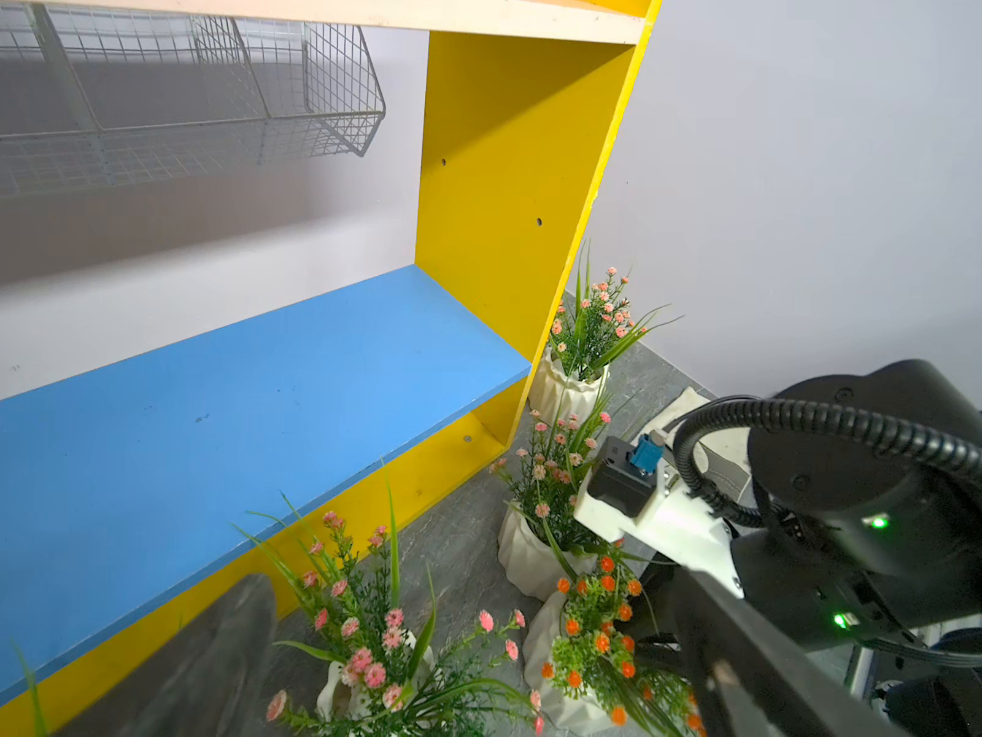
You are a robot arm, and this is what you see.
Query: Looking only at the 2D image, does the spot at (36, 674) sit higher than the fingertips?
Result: no
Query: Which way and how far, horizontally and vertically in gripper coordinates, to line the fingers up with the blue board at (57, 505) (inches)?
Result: left by 10.2 in, down by 4.1 in
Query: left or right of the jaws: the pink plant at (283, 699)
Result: left
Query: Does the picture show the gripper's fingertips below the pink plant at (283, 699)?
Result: no
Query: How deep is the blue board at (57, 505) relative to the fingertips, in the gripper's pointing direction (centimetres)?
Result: 13.3 cm
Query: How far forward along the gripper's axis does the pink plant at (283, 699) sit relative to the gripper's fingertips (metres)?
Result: 0.047 m
